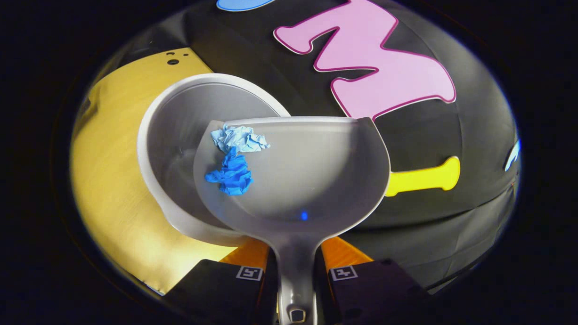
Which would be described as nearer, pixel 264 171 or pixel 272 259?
pixel 272 259

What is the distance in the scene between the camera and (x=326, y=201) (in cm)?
15.6

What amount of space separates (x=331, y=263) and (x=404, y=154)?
14.56 inches

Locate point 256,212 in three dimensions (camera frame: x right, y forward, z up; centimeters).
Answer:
(-3.6, 15.2, -6.1)

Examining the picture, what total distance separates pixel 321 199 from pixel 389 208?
1.688 feet

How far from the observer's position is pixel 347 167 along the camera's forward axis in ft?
0.561

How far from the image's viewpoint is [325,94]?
1.001 ft

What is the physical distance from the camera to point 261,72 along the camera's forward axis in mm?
326

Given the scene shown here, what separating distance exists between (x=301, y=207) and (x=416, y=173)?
15.34 inches

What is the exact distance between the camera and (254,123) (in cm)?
18.5

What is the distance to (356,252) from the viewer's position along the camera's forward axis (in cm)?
8.4

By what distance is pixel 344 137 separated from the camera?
18.3 cm

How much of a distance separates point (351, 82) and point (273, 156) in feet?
0.804

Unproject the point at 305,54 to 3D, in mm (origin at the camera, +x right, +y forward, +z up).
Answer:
(33, 248, 265)

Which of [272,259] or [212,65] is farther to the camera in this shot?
[212,65]

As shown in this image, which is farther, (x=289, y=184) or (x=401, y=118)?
(x=401, y=118)

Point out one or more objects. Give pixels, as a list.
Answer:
- white garbage bin [165,147]
- darker blue wad [232,174]
- pale blue paper wad [239,138]

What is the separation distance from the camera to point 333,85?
0.280 m
